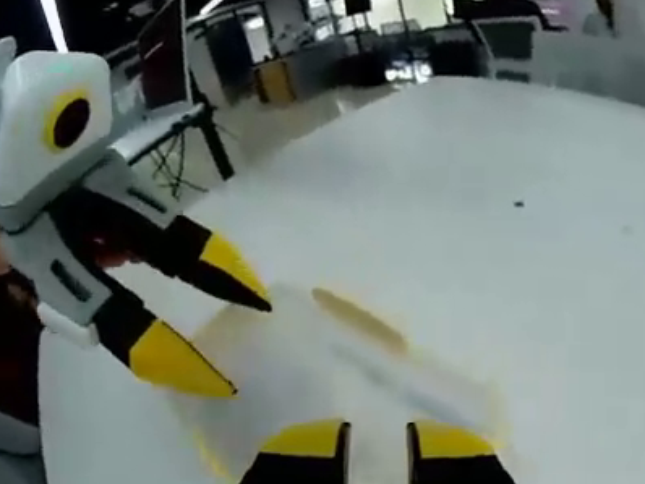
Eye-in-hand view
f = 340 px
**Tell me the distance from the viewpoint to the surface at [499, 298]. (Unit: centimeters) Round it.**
It's 24 cm away.

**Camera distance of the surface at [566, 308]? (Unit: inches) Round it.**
Maybe 8 in.

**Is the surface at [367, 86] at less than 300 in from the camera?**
Yes.

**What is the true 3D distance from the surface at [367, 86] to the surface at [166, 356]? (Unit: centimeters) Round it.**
Best guess: 501 cm.

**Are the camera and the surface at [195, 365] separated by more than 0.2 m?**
No.

